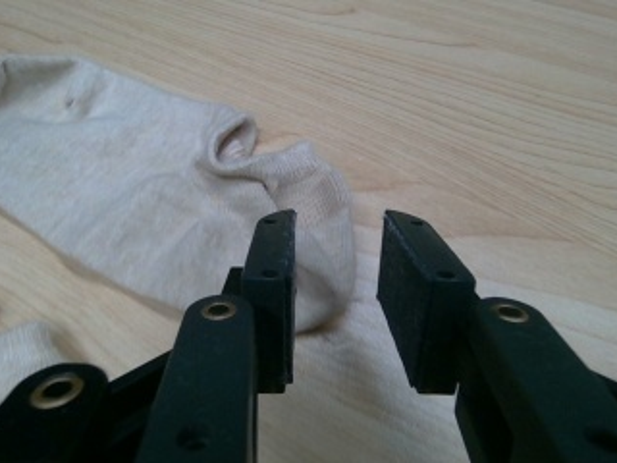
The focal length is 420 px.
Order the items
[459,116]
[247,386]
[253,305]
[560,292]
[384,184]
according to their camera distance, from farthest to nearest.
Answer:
[459,116], [384,184], [560,292], [253,305], [247,386]

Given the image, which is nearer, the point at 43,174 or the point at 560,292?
the point at 560,292

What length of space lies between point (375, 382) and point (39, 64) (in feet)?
0.635

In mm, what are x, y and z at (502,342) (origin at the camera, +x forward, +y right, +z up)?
(63, 29, -17)

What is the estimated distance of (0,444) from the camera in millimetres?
49

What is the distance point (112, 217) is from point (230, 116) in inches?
2.43

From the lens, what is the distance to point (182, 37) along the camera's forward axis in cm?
21.0

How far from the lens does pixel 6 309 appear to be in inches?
5.20

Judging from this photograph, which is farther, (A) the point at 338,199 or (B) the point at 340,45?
(B) the point at 340,45

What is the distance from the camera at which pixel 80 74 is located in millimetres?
193

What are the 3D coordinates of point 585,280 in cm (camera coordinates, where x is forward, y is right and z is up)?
(13.8, 9.1, -1.6)

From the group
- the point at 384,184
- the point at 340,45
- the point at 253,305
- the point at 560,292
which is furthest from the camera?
the point at 340,45

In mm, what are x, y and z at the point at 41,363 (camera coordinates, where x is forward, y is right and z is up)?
(113, -73, -36)

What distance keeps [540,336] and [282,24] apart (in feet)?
0.660

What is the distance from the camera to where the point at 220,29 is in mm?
213

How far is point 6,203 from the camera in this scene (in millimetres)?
154

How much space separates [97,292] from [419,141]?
0.433 feet

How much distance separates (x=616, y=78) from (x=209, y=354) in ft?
0.737

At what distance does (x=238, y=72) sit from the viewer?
0.195 meters

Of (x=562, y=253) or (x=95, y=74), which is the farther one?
(x=95, y=74)

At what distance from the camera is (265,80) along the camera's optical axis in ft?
0.630

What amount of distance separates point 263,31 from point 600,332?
0.193 m

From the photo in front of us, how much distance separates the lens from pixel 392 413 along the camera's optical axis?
116mm
